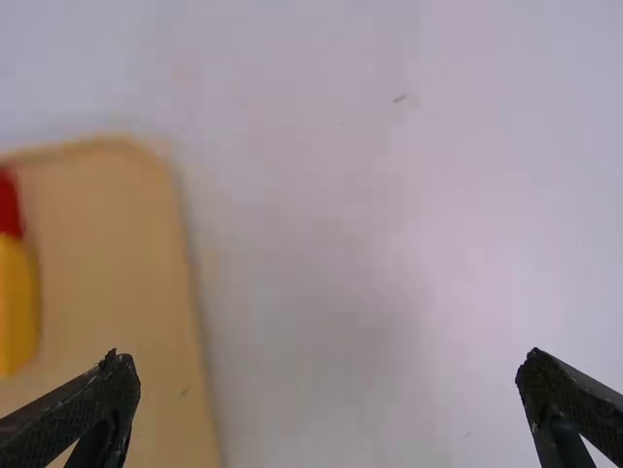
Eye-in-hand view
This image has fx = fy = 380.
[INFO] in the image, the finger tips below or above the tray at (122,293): Below.
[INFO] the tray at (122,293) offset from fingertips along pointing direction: 0.087 m.
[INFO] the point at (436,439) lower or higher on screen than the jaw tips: Lower.
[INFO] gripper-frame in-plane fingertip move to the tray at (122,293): 0.099 m to the left and 0.035 m down.
